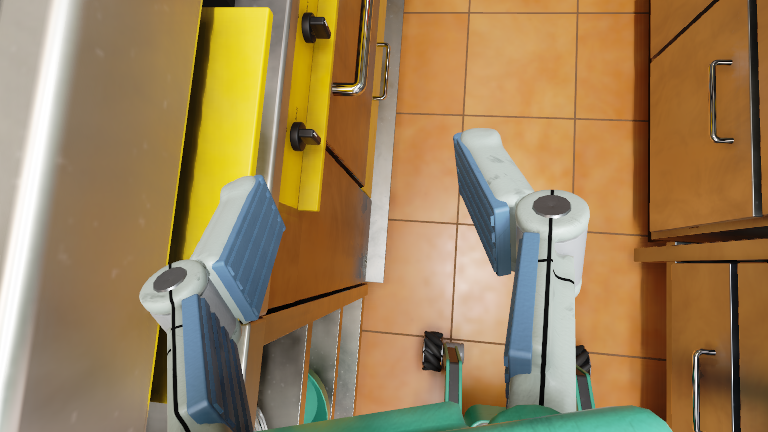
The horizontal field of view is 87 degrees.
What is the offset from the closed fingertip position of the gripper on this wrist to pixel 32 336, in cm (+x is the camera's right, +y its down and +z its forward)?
(-13.5, 5.3, 3.7)

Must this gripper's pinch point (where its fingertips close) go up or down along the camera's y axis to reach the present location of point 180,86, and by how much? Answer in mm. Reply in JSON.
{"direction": "up", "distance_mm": 73}

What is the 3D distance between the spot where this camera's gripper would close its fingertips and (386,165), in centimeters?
118.4

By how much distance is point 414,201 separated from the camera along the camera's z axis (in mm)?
1288

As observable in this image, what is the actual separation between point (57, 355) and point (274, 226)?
0.414ft

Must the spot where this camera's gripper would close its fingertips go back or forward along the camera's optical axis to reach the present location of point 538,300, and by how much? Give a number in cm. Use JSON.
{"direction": "back", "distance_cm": 5.6}

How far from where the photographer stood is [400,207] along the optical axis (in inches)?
50.84

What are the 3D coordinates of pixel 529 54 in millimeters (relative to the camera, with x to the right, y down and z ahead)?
(464, -515, 1302)

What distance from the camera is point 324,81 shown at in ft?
1.934

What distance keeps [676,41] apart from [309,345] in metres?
1.111

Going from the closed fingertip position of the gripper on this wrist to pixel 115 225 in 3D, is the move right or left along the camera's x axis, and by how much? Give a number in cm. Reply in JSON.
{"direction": "left", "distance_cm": 12.7}

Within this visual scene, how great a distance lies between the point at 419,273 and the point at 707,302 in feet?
2.288

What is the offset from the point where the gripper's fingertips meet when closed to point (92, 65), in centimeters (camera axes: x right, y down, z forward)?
(-12.5, -6.2, 5.6)

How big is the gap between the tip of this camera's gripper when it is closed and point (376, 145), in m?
1.206

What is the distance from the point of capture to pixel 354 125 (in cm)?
87.8

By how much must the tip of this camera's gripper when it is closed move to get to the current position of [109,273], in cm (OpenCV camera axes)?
(-12.9, 3.3, 7.4)

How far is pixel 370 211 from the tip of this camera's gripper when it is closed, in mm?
1112

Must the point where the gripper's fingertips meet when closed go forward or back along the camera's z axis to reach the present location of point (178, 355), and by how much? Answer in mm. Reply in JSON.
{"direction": "back", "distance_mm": 49}

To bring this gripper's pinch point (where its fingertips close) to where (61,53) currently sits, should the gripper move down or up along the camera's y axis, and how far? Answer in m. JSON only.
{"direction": "up", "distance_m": 0.063}

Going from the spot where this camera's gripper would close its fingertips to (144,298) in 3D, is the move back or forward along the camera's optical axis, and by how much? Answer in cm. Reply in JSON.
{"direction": "back", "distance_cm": 3.6}
